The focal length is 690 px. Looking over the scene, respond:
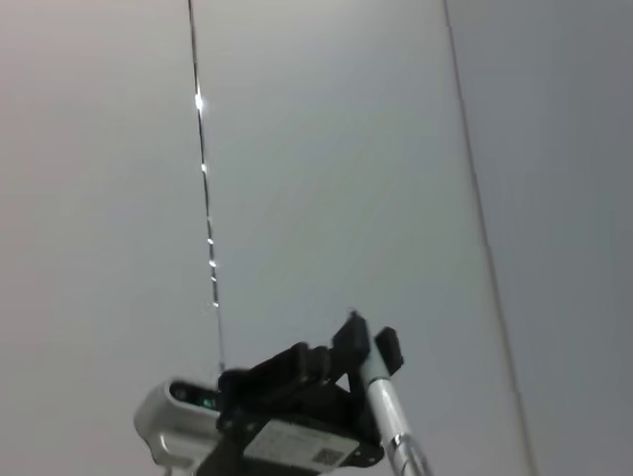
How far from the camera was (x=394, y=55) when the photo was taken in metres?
0.957

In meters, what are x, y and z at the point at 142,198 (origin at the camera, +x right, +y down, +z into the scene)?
(-0.202, -0.046, 0.812)

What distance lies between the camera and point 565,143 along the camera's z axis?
30.19 inches

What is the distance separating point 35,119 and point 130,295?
0.225 meters

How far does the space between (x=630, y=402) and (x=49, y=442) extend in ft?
1.960

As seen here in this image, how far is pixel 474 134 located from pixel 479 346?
287mm

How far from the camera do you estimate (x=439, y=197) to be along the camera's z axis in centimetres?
92.7

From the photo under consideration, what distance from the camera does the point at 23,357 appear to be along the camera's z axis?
0.751 metres

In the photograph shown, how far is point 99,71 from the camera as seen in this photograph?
2.696 feet

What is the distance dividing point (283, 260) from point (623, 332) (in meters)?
0.390

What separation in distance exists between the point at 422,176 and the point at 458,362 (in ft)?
0.815

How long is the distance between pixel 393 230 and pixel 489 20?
11.81 inches

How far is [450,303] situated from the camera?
2.946 feet

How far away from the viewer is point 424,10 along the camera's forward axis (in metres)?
0.985

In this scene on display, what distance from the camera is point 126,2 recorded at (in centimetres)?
84.5

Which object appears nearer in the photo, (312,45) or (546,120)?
(546,120)

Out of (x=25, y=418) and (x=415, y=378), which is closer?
(x=25, y=418)

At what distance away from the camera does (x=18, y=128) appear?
78.6cm

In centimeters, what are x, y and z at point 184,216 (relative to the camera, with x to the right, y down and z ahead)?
(-15.6, -2.5, 82.3)

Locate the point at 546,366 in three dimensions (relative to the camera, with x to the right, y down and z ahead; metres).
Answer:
(0.274, 0.153, 0.823)
